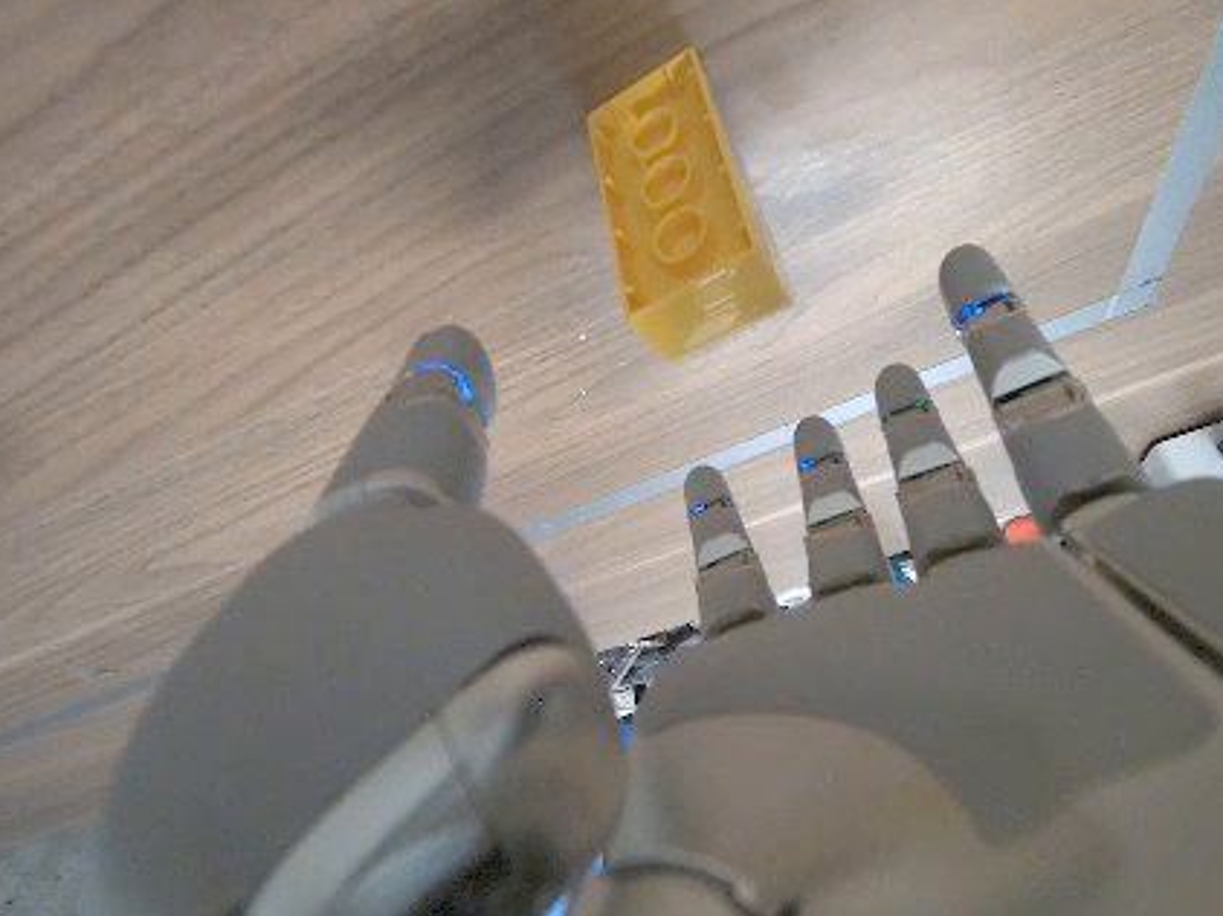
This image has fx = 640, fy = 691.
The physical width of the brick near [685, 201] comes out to 3.3 cm.
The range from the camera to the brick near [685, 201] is 14.4 cm.
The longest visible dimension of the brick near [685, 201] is 6.6 cm.
